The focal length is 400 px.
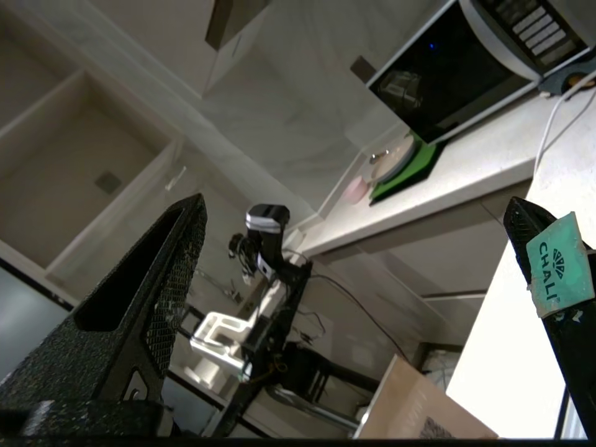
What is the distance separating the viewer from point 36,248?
6.220 feet

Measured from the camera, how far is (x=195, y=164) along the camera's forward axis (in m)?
2.194

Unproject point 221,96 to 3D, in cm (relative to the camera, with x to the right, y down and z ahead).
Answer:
(-32.5, -54.1, 174.8)

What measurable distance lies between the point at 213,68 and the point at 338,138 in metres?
0.635

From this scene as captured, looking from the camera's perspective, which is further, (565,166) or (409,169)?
(409,169)

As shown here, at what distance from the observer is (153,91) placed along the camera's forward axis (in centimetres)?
176.0

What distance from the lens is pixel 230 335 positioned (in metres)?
1.379

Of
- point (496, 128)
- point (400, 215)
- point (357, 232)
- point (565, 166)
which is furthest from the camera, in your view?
point (357, 232)

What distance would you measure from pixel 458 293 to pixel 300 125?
1011mm

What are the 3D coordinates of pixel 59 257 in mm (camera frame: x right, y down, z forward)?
(-952, 136, 1667)

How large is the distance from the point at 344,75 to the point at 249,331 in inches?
41.50

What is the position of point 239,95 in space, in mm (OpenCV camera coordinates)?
(-252, -553, 1773)

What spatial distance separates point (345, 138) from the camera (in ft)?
6.288

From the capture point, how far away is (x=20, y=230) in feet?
6.179

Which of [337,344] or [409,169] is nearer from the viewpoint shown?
[409,169]

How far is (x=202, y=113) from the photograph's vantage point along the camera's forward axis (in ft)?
5.606

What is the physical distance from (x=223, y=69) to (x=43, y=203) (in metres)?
1.056

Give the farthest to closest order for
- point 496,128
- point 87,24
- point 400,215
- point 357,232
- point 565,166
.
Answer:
point 87,24, point 357,232, point 400,215, point 496,128, point 565,166

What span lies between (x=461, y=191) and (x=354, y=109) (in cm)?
95.5

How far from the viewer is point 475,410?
451mm

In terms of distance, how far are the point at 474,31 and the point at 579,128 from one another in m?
0.300

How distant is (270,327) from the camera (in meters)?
1.289

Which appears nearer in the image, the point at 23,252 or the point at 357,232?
the point at 357,232
